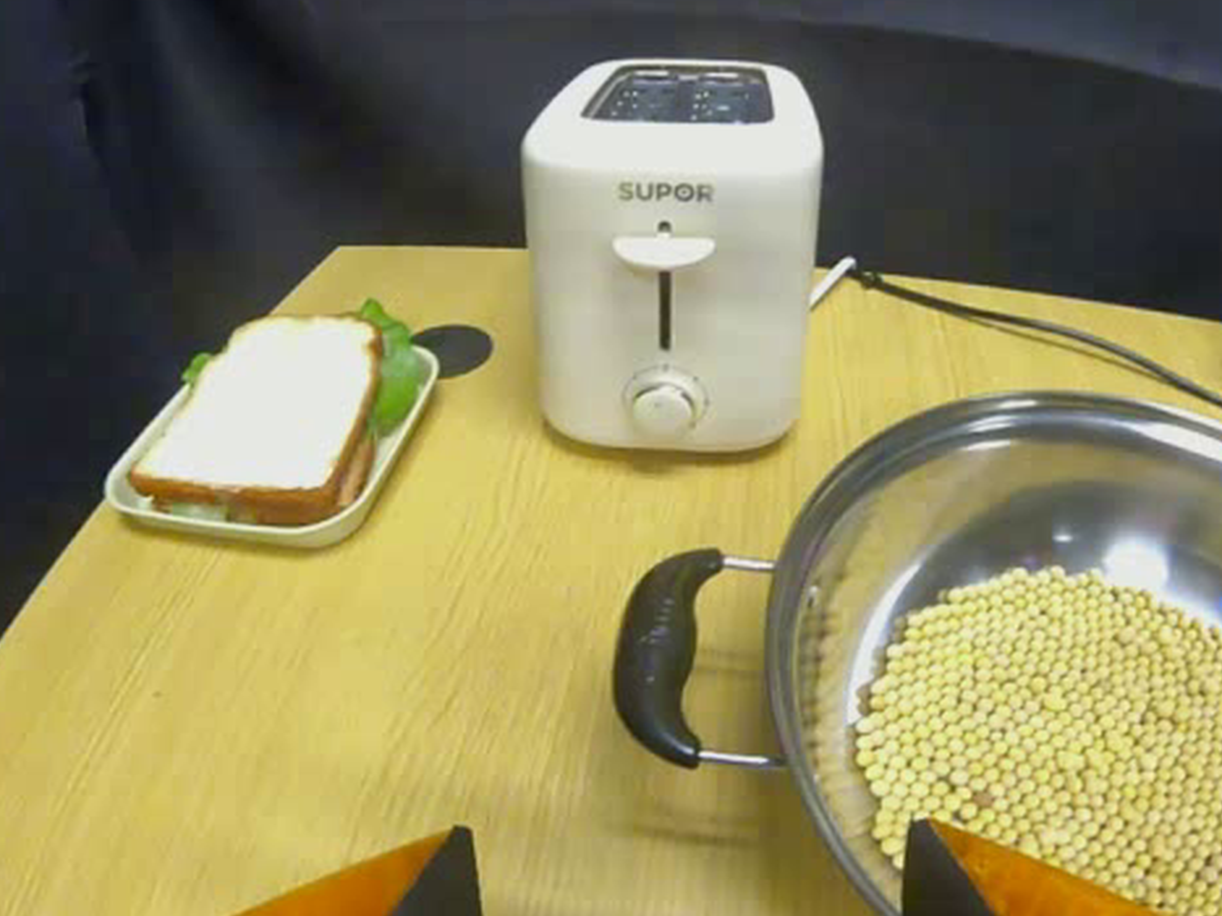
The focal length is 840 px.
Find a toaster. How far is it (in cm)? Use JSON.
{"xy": [676, 145], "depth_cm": 29.0}
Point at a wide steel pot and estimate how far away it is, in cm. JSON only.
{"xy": [1037, 477], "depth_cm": 30.6}
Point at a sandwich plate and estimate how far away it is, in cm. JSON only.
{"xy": [129, 503], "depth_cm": 30.7}
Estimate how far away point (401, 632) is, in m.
0.291
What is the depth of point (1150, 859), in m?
0.227
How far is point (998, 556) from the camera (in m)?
0.316
